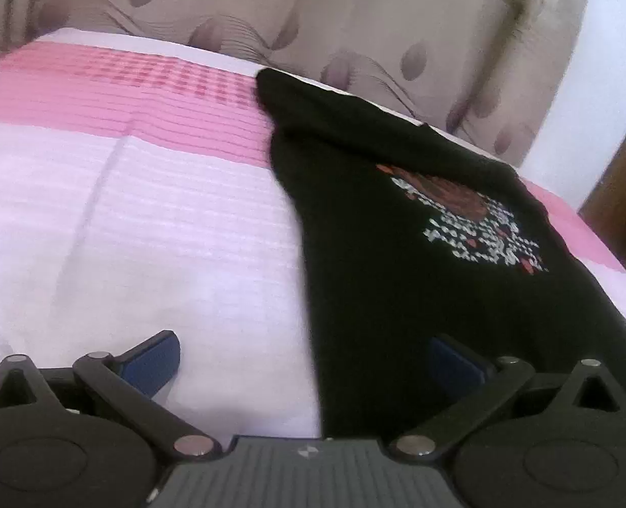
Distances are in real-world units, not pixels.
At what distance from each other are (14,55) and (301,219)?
0.450 m

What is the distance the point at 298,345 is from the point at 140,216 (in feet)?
0.404

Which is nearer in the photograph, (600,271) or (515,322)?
(515,322)

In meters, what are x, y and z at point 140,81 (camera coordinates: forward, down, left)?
(0.366, -0.198, 0.197)

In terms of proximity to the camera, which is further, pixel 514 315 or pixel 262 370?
pixel 514 315

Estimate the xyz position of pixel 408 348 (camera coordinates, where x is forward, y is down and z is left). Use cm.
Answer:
(21.0, 5.5, -5.6)

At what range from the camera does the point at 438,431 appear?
65mm

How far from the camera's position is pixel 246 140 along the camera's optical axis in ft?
1.121

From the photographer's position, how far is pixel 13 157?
0.653 ft

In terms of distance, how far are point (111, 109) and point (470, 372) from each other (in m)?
0.349

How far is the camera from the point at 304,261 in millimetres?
242

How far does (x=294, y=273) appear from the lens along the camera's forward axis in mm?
231

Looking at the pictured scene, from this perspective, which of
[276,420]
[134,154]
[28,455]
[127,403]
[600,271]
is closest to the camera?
[28,455]

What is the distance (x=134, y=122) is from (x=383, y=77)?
0.515m

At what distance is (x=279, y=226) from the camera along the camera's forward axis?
0.261m

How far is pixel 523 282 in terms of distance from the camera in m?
0.321

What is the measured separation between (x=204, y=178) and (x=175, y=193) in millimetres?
32

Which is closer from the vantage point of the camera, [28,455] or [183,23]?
[28,455]

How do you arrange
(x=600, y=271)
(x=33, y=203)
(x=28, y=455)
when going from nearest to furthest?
(x=28, y=455)
(x=33, y=203)
(x=600, y=271)

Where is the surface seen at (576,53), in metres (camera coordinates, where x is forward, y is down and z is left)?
(0.637, -0.473, -0.636)

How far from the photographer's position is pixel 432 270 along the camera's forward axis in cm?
27.3

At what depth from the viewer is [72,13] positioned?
1.438ft

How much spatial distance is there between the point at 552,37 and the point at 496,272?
2.217ft
